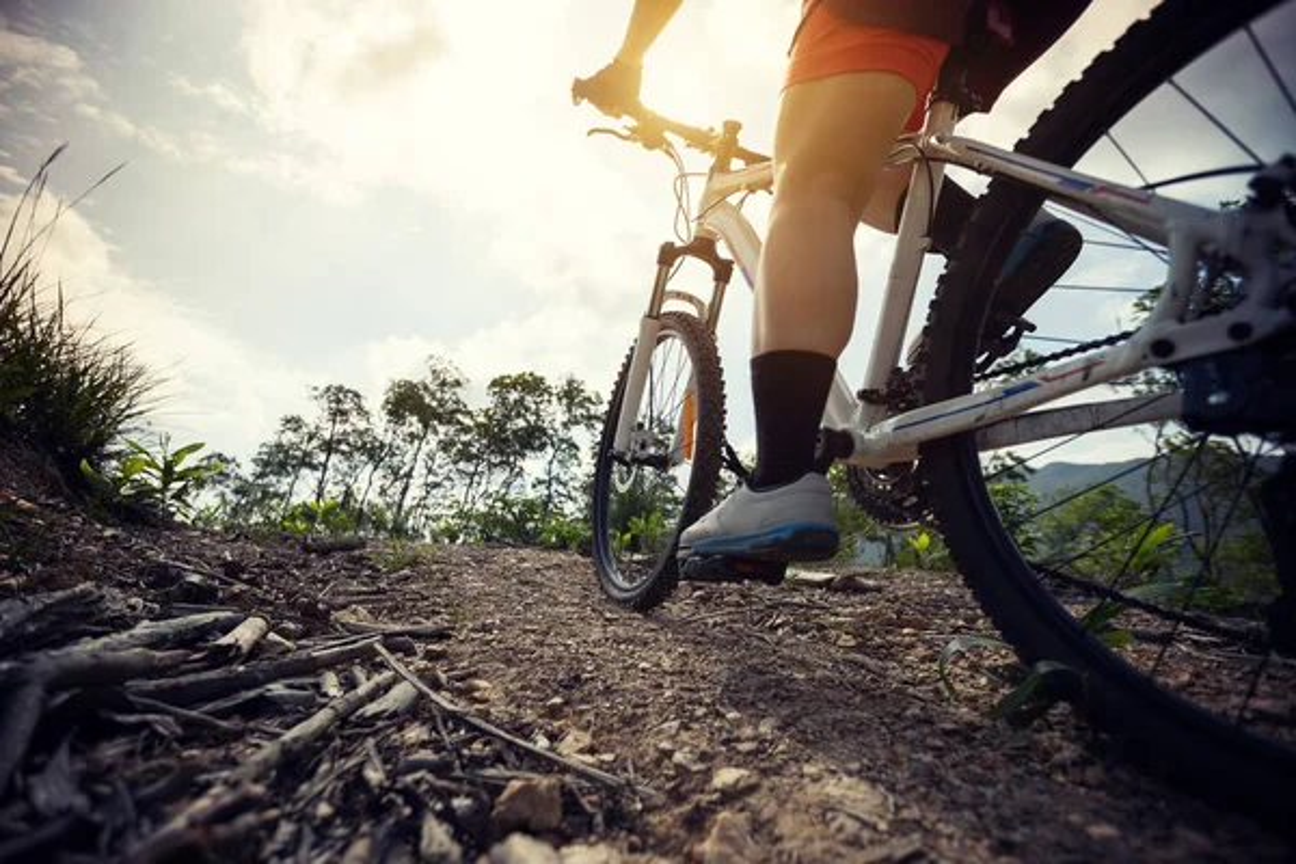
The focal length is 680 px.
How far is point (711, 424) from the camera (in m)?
1.18
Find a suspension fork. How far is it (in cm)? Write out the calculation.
Location: (653, 327)
Endpoints: (616, 452), (707, 234)
Size in pixels = sqrt((707 - 616)^2 + (452 - 234)^2) = 236 px
Actual size ≈ 52.7 cm
Depth = focal length * actual size / size in pixels = 680 * 52.7 / 236 = 151.8 cm
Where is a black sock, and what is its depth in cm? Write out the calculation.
Location: (787, 413)
Endpoints: (774, 484), (798, 351)
Size in pixels = sqrt((798 - 774)^2 + (484 - 351)^2) = 135 px
Actual size ≈ 17.3 cm
Depth = focal length * actual size / size in pixels = 680 * 17.3 / 135 = 87.1 cm
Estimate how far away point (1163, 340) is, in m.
0.64
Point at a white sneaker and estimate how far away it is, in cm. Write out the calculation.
Location: (770, 523)
Endpoints: (681, 538), (830, 515)
Size in pixels = sqrt((830 - 681)^2 + (538 - 515)^2) = 151 px
Actual size ≈ 18.9 cm
Depth = focal length * actual size / size in pixels = 680 * 18.9 / 151 = 85.1 cm
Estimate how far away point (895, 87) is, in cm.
84.7
